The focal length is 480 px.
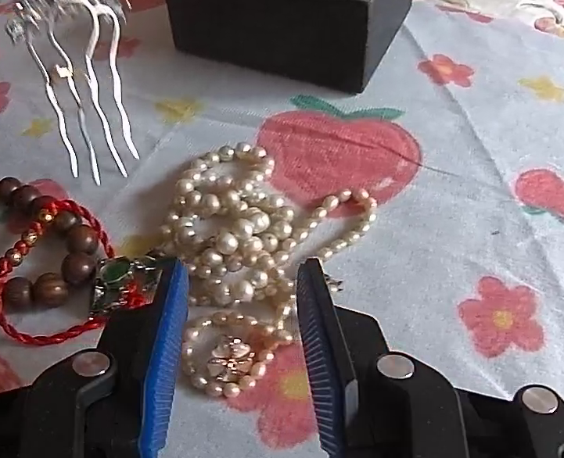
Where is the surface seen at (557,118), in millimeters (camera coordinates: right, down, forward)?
(161, -57, 241)

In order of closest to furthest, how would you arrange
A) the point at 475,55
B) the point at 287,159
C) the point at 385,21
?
the point at 287,159 → the point at 385,21 → the point at 475,55

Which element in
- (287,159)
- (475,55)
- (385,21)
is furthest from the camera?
(475,55)

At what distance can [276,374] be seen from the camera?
0.521ft

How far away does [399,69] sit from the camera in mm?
271

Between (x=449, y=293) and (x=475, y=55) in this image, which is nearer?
(x=449, y=293)

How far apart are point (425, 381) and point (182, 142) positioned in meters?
0.18

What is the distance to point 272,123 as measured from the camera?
0.786 ft

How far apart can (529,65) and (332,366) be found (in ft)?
0.91

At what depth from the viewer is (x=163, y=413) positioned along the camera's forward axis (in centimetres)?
8.2

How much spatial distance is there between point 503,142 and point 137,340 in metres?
0.21

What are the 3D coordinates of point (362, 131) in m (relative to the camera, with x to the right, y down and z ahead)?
(0.041, -0.048, 0.235)

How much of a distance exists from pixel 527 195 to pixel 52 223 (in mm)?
213

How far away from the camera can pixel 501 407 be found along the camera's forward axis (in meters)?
0.08

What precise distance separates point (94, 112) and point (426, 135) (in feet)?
0.59

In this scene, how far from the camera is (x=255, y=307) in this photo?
169 millimetres

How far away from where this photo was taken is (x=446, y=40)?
11.59 inches

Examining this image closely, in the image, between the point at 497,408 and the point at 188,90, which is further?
the point at 188,90

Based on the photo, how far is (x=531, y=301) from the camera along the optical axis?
0.17 meters

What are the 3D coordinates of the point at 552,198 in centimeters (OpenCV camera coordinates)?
(13.0, -1.0, 20.5)

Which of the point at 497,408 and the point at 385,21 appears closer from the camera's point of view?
the point at 497,408

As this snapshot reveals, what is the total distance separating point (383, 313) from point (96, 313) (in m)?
0.10

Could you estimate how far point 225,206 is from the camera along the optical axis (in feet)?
0.63
